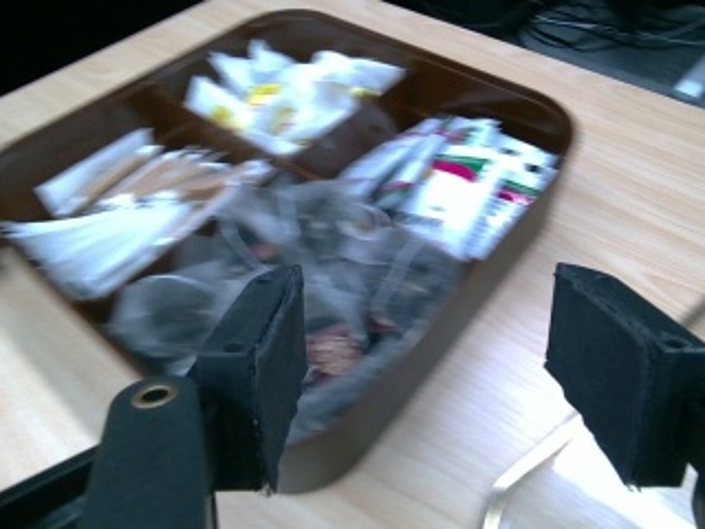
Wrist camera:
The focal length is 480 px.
What's the distance from my viewpoint to the brown tray located at (536, 122)? 27.7 cm
Depth of pixel (51, 166) from the viewer? 29.2 cm
Judge whether pixel (701, 56) lies more than 310 cm away from the camera. no
Which of these is closer to the viewer: pixel (452, 316) or pixel (307, 433)? pixel (307, 433)
camera to pixel (450, 351) distance pls 24.6 cm
For this image, determine the depth of pixel (313, 344). 19.3 cm
how far is it the brown tray located at (536, 122) to pixel (313, 344) 19.1 cm
